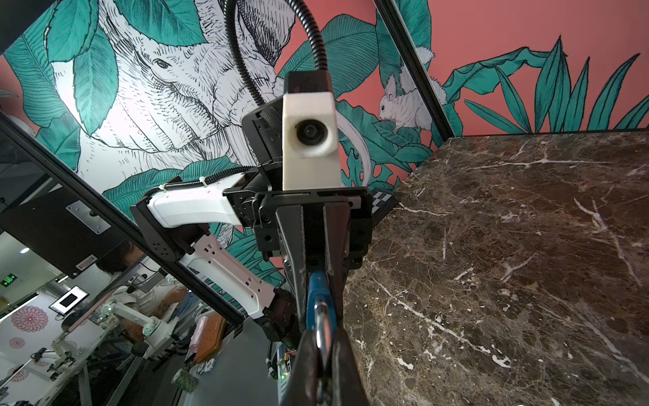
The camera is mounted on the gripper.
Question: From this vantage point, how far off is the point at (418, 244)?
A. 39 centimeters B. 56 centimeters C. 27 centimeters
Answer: B

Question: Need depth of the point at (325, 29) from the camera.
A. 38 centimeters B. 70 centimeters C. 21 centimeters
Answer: B

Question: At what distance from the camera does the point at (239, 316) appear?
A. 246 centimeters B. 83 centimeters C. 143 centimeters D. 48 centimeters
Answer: B

